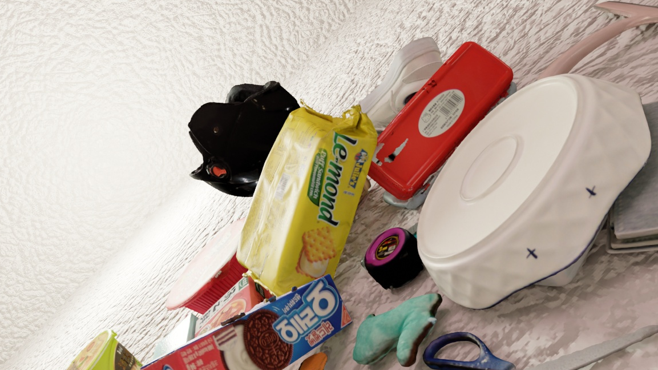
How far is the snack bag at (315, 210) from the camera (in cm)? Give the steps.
Edges: (345, 111), (283, 294)
Physical size ≈ 23.1 cm
Size in pixels = √((345 − 283)² + (294 − 111)²) = 193 px
Focal length ≈ 520 px
Distance from the camera = focal length × physical size ÷ size in pixels = 520 × 23.1 ÷ 193 = 62.2 cm
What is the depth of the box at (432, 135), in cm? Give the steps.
Edges: (495, 55), (383, 197)
Physical size ≈ 21.8 cm
Size in pixels = √((495 − 383)² + (197 − 55)²) = 181 px
Distance from the camera = focal length × physical size ÷ size in pixels = 520 × 21.8 ÷ 181 = 62.6 cm
